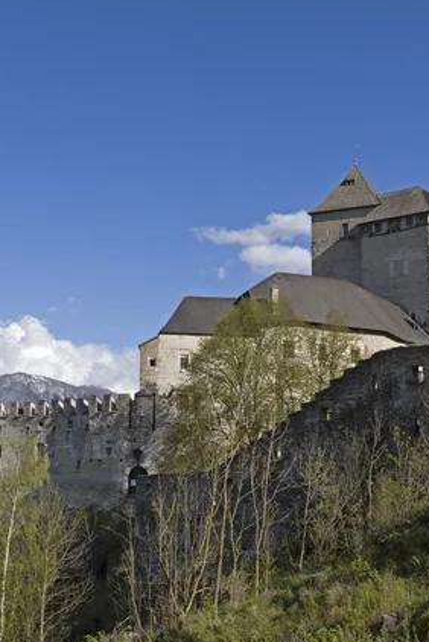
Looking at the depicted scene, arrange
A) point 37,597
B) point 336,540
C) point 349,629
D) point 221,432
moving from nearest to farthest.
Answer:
point 349,629 < point 336,540 < point 37,597 < point 221,432

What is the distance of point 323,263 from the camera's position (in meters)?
63.8

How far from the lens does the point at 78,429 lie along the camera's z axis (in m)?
45.6

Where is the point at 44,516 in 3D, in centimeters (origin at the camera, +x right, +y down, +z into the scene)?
(-629, 725, 3673)

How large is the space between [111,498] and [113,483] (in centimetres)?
67

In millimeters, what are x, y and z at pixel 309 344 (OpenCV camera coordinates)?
(4162, 1030, 42892)

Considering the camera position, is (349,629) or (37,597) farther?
(37,597)

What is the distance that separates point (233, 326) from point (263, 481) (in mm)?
14749

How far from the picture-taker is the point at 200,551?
78.2 ft

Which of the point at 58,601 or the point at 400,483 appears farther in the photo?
the point at 58,601

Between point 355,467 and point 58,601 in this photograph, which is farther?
point 58,601

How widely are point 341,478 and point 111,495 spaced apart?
795 inches

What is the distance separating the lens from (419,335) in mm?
54623

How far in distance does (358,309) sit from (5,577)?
28069 mm

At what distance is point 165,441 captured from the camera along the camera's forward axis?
4339 cm

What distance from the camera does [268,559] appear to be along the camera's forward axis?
24674 millimetres

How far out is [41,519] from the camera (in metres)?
35.6

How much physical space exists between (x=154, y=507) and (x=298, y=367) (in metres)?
12.1

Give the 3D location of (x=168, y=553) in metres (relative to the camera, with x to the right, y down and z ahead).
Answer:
(-1.15, 5.77, 24.61)

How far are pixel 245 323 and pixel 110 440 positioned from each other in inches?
335

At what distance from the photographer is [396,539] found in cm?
2176

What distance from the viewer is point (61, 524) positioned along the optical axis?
3505cm

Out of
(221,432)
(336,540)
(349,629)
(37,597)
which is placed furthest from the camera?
(221,432)
